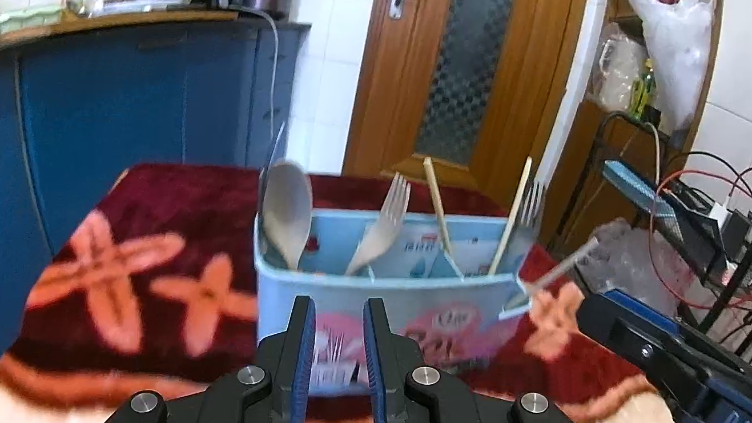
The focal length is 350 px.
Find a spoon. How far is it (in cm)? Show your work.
Pixel: (288, 197)
Edge pixels: (282, 255), (292, 162)
Span in the image = √((292 - 282)² + (255 - 162)²) = 94 px
True span ≈ 5.3 cm
Depth = focal length × true span / span in the image = 350 × 5.3 / 94 = 19.7 cm
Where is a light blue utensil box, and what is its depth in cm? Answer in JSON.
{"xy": [440, 303], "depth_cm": 18.2}
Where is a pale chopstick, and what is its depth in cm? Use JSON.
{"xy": [427, 161], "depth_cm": 21.8}
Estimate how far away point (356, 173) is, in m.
1.56
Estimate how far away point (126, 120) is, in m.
0.64
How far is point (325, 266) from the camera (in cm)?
23.0
